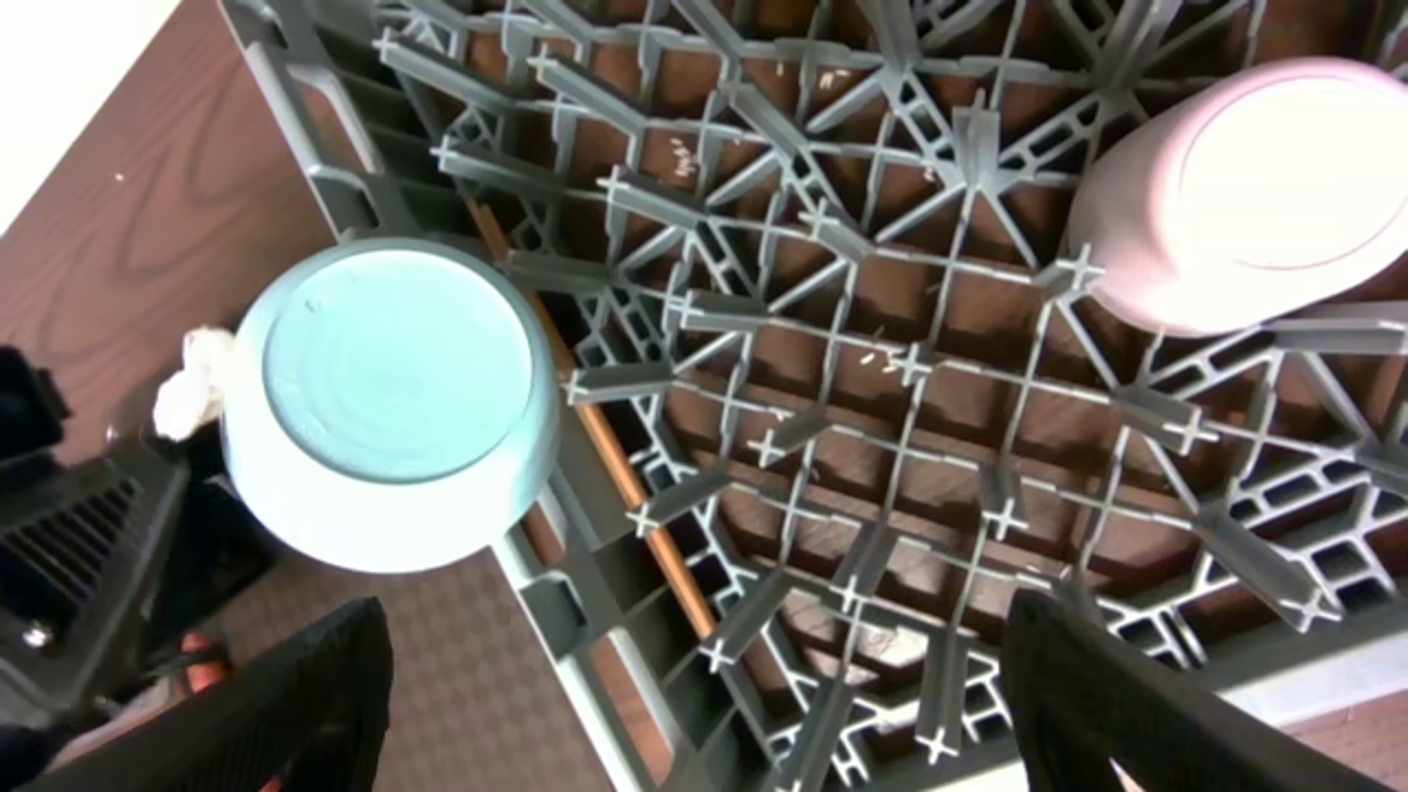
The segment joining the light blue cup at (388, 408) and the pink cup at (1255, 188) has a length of 243 mm.
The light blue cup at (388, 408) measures 111 mm across.
